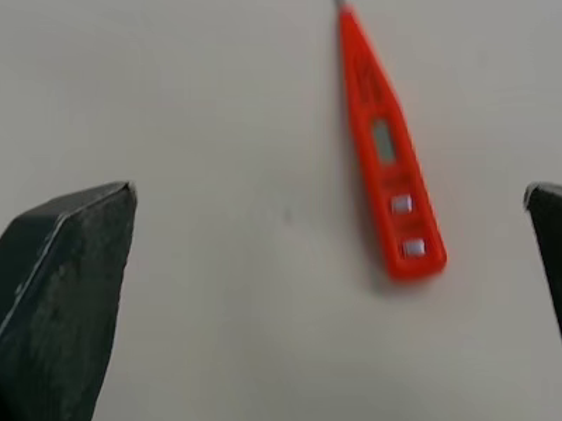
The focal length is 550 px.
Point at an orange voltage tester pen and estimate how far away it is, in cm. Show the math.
Pixel: (413, 251)
Endpoints: (352, 136), (403, 120)
Size in the image = √((403 − 352)² + (136 − 120)²) = 53 px
True size ≈ 1.6 cm
Distance from the camera = focal length × true size / size in the image = 550 × 1.6 / 53 = 16.6 cm
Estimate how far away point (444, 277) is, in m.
0.150
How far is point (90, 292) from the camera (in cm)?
7.5
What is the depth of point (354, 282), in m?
0.154
